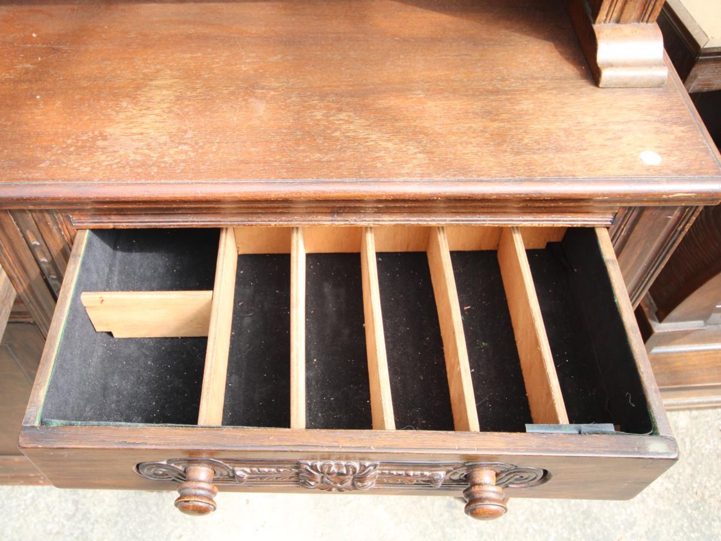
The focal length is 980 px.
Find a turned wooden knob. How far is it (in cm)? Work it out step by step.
Location: (197, 491)
Edge pixels: (193, 514), (201, 466)
Size in pixels = √((201 - 193)² + (514 - 466)²) = 49 px
Actual size ≈ 3.8 cm
Distance = focal length · actual size / size in pixels = 980 · 3.8 / 49 = 76.0 cm
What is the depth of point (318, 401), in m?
0.88
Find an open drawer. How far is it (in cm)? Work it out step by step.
Location: (349, 365)
Edge pixels: (41, 365), (652, 375)
Size in pixels = √((652 - 41)² + (375 - 365)²) = 611 px
Actual size ≈ 53.7 cm
Distance = focal length · actual size / size in pixels = 980 · 53.7 / 611 = 86.1 cm
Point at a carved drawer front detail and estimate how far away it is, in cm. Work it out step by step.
Location: (345, 475)
Edge pixels: (136, 468), (547, 478)
Size in pixels = √((547 - 136)² + (478 - 468)²) = 411 px
Actual size ≈ 31.4 cm
Distance = focal length · actual size / size in pixels = 980 · 31.4 / 411 = 74.9 cm
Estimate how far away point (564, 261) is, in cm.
91.6
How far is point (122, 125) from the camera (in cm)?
82.0
